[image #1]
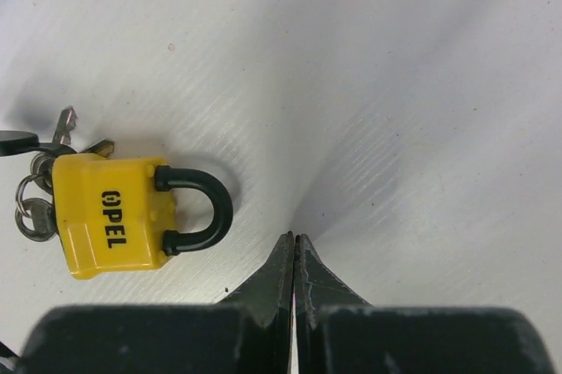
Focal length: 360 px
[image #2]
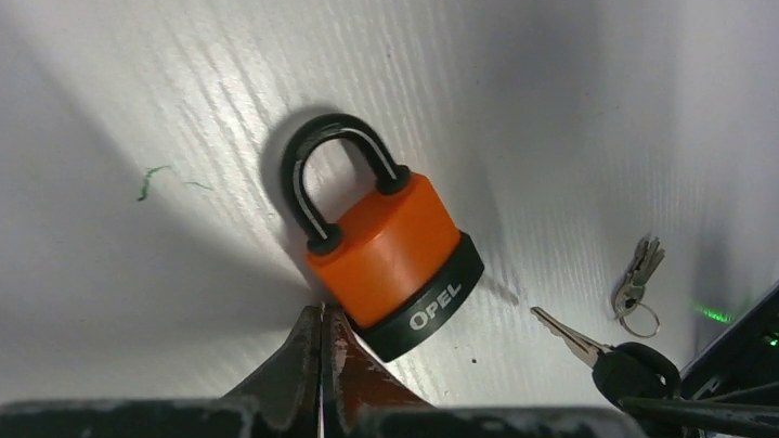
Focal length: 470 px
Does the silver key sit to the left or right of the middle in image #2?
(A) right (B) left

(A) right

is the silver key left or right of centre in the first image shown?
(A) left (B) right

(A) left

